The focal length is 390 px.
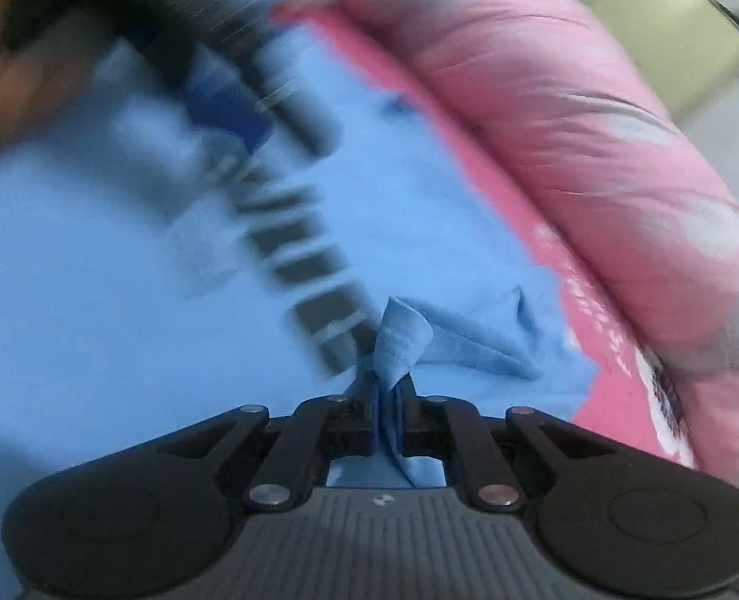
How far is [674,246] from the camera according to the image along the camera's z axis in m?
0.356

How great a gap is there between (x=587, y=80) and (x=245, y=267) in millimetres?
430

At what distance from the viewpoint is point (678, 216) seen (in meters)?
0.348

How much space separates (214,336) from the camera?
0.449ft

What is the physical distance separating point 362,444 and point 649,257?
1.475ft

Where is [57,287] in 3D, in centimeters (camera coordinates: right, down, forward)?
(-11.1, -0.4, 10.5)

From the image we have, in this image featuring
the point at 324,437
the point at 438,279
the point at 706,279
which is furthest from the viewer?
the point at 706,279

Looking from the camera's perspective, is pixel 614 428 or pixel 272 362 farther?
pixel 614 428

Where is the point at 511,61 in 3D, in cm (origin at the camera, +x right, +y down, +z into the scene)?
(16.0, -27.3, 36.4)

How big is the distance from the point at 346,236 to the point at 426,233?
0.224 ft

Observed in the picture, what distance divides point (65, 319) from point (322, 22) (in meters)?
0.503

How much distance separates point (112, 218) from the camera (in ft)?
0.439

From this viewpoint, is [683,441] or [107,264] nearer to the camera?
[107,264]

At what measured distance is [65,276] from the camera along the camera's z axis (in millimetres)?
110

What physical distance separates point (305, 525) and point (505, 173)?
479 mm

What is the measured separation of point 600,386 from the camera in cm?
31.3

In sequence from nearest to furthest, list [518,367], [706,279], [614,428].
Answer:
1. [518,367]
2. [614,428]
3. [706,279]

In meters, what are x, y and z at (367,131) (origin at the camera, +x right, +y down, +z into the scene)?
(-0.002, -0.133, 0.288)

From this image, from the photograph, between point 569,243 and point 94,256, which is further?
point 569,243

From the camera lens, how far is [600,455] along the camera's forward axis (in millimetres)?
66

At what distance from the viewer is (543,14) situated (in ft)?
1.175

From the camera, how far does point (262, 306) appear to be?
0.515ft

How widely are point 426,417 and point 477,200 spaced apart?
277mm
